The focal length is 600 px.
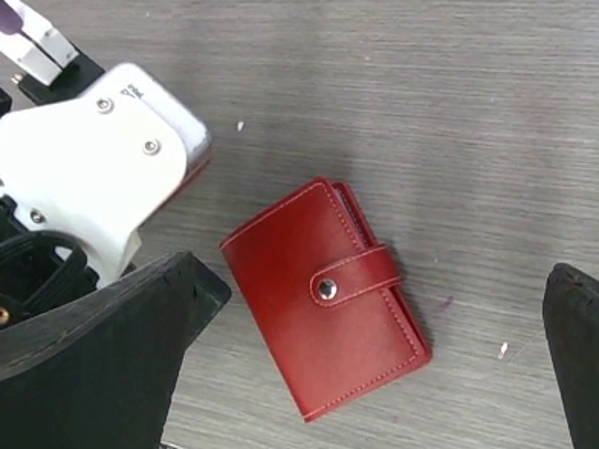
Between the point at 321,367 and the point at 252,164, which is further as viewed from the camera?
the point at 252,164

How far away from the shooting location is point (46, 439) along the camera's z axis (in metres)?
0.091

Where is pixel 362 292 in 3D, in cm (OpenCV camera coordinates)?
(3.1, 3.2, 28.6)

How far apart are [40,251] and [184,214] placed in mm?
137

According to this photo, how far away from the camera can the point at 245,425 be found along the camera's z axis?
341 millimetres

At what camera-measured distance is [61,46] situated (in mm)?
184

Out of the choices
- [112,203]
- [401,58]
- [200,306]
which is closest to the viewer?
[112,203]

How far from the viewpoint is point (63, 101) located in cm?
19.7

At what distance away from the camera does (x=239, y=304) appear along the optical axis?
0.342 meters

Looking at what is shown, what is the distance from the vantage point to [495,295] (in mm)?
281

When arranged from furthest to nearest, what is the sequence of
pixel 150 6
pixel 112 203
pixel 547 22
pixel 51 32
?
pixel 150 6 > pixel 547 22 > pixel 112 203 > pixel 51 32

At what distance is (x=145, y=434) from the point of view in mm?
127

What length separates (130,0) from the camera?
1.219 feet

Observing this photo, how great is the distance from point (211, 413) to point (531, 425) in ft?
0.576

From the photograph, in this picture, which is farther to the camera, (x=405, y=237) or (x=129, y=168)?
(x=405, y=237)

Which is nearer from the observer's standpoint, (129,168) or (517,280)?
(129,168)

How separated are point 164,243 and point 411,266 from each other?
149 mm

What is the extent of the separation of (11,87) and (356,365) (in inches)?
11.53

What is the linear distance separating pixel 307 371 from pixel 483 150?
0.458 ft

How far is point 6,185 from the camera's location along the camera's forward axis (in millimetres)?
215

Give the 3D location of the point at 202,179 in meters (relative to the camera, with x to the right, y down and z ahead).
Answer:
(-0.054, -0.026, 0.351)

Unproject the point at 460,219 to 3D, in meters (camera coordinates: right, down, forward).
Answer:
(0.079, -0.003, 0.288)

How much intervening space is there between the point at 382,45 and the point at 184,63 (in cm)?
12.1
